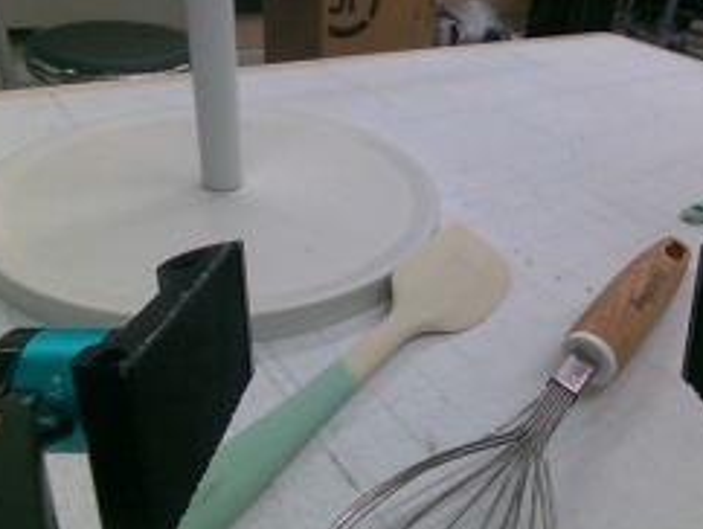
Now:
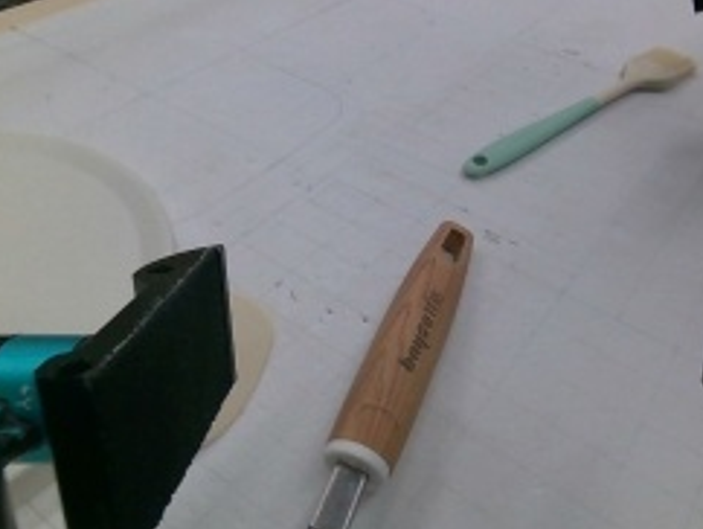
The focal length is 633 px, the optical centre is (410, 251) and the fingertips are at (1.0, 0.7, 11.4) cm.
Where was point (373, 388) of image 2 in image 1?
[609, 307]
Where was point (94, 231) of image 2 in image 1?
[381, 186]
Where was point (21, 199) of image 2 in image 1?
[330, 155]
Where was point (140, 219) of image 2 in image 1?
[416, 188]
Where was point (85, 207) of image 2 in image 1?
[375, 171]
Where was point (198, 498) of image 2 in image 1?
[445, 363]
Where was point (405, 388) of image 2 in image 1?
[634, 319]
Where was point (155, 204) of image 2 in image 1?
[429, 182]
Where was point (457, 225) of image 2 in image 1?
[678, 240]
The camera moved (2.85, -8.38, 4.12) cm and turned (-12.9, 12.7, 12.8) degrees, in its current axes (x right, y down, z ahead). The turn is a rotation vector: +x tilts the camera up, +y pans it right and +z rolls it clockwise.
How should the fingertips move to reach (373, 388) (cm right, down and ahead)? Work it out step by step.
In image 1: (609, 307)
Lens distortion: small
Without the rotation = (609, 307) rotated by (12.9, -12.7, -12.8) degrees = (456, 136)
Shift in y = 136 - 388 = -252 px
Pixels from centre = 136 - 251 = -115 px
Depth = (focal length · move down - pixels from centre · move ahead) / shift = (633 · (-8.38) - (-115) · 4.12) / (-252) = (-5304.54 - (-473.8)) / (-252) = -4830.74 / (-252) = 19.2 cm
Right of the camera = (x - centre x) · depth / focal length = (373 - 410) · 19.2 / 633 = -1.1 cm
Down from the camera = (y - centre y) · depth / focal length = (388 - 251) · 19.2 / 633 = 4.2 cm
Offset = (right, down, depth) - fingertips = (-1.1, 4.2, 19.2) - (1.0, 0.7, 11.4) = (-2.1, 3.5, 7.8) cm
If I closed now, would that point be between the fingertips? no
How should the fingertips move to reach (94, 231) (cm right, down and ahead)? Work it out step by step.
In image 1: (381, 186)
Lens distortion: small
Without the rotation = (381, 186) rotated by (12.9, -12.7, -12.8) degrees = (200, 57)
Shift in y = 57 - 231 = -174 px
Pixels from centre = 57 - 251 = -194 px
Depth = (focal length · move down - pixels from centre · move ahead) / shift = (633 · (-8.38) - (-194) · 4.12) / (-174) = (-5304.54 - (-799.28)) / (-174) = -4505.26 / (-174) = 25.9 cm
Right of the camera = (x - centre x) · depth / focal length = (94 - 410) · 25.9 / 633 = -12.9 cm
Down from the camera = (y - centre y) · depth / focal length = (231 - 251) · 25.9 / 633 = -0.8 cm
Offset = (right, down, depth) - fingertips = (-12.9, -0.8, 25.9) - (1.0, 0.7, 11.4) = (-13.9, -1.5, 14.5) cm
If I closed now, would that point be between the fingertips? no
